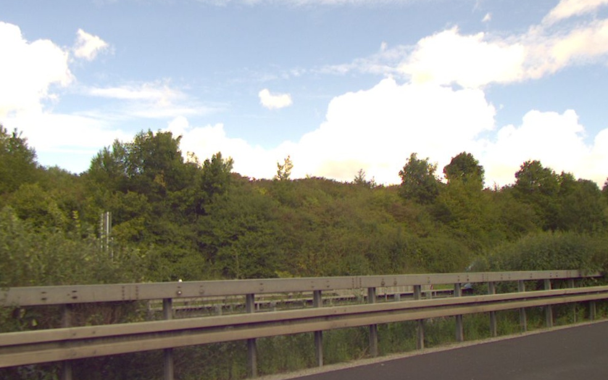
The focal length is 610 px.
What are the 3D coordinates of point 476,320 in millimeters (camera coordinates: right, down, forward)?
(3541, 2616, 12979)

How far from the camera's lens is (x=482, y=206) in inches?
2656

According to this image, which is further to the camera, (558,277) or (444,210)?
(444,210)

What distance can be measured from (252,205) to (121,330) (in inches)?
1622

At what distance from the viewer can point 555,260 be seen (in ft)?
58.7

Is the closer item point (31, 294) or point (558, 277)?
point (31, 294)

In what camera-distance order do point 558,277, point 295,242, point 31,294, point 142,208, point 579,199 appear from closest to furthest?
point 31,294, point 558,277, point 142,208, point 295,242, point 579,199

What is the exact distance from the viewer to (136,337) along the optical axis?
6342 millimetres

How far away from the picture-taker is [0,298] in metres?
5.46

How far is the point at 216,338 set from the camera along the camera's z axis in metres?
7.10

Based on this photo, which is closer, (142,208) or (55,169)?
(142,208)

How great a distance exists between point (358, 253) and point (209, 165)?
1560 cm

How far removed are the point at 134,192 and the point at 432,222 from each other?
104 feet

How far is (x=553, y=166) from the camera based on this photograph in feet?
265

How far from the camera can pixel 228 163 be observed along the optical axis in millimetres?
56815

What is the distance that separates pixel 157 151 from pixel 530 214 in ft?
138

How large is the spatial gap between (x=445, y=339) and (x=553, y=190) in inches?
2900

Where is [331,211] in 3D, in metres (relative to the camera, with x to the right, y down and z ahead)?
(2.47, 2.01, 57.62)

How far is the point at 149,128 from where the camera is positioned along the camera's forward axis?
47.4 metres

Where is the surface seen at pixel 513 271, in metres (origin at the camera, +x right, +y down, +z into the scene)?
(4.28, 1.63, 13.13)

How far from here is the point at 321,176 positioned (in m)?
79.3

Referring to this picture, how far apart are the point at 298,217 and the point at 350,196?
445 inches

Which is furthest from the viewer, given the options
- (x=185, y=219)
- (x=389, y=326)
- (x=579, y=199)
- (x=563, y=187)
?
(x=563, y=187)
